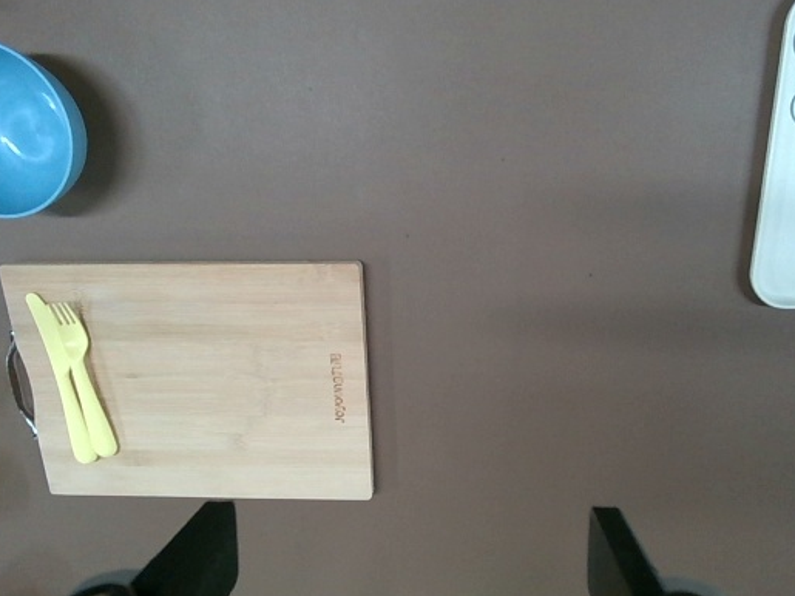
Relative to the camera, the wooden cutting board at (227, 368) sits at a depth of 55.9 centimeters.
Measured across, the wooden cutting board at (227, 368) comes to 32.4 centimeters.
